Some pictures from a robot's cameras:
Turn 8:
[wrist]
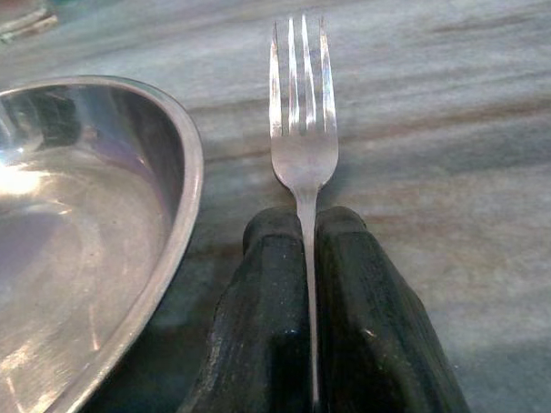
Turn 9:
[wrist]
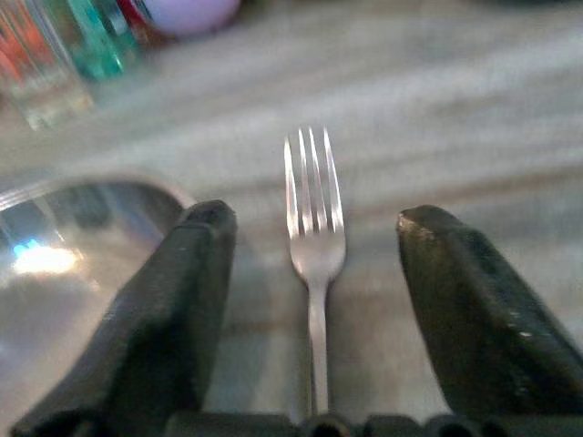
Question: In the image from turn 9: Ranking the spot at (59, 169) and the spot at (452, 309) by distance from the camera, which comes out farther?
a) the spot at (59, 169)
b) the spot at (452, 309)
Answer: a)

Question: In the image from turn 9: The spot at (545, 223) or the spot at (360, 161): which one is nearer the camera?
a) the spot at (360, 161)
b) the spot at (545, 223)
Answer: b)

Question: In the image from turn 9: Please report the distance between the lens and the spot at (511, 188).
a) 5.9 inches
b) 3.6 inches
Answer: a)

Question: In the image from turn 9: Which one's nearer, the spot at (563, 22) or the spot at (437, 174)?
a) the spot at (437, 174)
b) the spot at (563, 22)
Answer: a)

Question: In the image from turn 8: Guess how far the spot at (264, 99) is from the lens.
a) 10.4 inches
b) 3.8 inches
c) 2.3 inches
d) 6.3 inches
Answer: d)

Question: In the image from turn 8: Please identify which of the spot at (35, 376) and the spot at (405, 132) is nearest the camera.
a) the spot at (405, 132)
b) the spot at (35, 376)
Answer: b)

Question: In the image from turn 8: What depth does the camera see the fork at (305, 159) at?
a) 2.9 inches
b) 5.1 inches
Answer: b)

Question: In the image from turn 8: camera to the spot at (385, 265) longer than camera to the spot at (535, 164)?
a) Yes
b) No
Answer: b)

